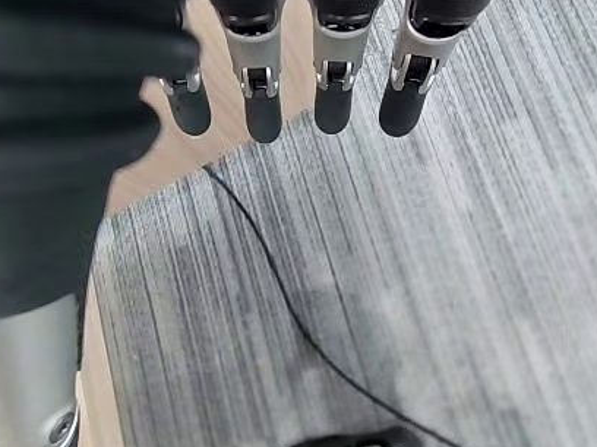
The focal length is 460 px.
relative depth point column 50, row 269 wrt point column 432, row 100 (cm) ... -58.9
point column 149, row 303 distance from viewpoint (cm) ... 63.9
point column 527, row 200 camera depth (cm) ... 60.8
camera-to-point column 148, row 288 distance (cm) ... 64.4
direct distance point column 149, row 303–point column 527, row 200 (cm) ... 51.7
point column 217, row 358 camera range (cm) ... 61.3
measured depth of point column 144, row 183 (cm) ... 58.3
